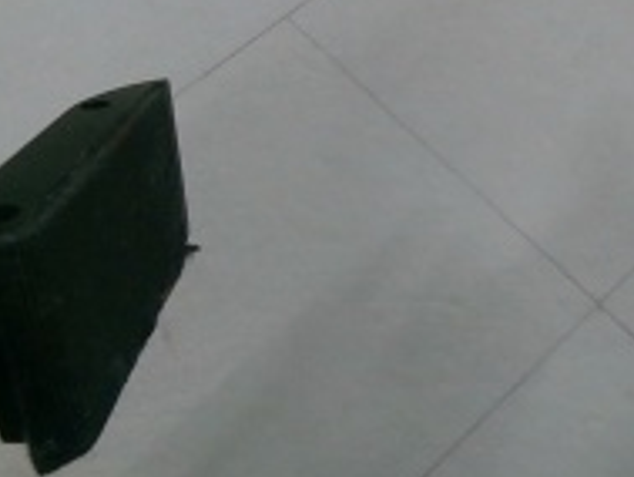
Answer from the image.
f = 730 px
1. In this image, which is closer: pixel (206, 411) or pixel (92, 243)?
a) pixel (206, 411) b) pixel (92, 243)
b)
2. Let me know the depth of pixel (223, 361).
a) 8 inches b) 21 inches c) 5 inches d) 13 inches
c)
3. checking depth order, pixel (565, 361) or pixel (384, 125) nearer the camera?
a) pixel (565, 361) b) pixel (384, 125)
a)
4. how far away is pixel (122, 15) from the camera in this shot
a) 7 inches b) 2 inches c) 4 inches d) 12 inches
a)
5. distance camera pixel (1, 199)
a) 3 inches b) 1 inch
a)
6. If I drew a straight line from pixel (206, 411) to pixel (122, 15), how long would it be?
a) 2 inches b) 6 inches c) 4 inches d) 1 inch
c)
7. Next, the distance between pixel (384, 125) and pixel (223, 361). Report lengths in inches. Roughly is fine.
2 inches
